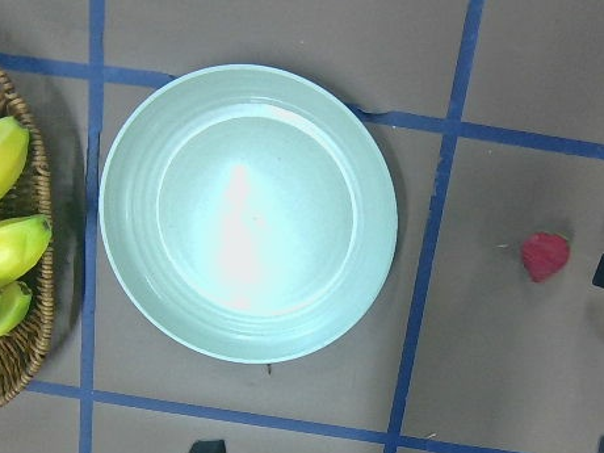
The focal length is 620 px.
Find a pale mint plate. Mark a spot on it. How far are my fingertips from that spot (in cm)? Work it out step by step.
Where the fingertips would meet: pixel (410, 451), depth ≈ 15.9 cm
Pale mint plate: pixel (248, 205), depth ≈ 41.9 cm
Forward = object depth − fingertip depth = 41.9 − 15.9 = 26.0 cm
Right of the fingertips ≈ -9.1 cm
Down from the fingertips ≈ -10.5 cm
Straight-line distance = √(forward² + right² + down²) = √(26.0² + (-9.1)² + (-10.5)²) = 29.5 cm
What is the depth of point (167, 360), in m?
0.460
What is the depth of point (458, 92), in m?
0.401
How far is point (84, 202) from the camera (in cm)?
42.7
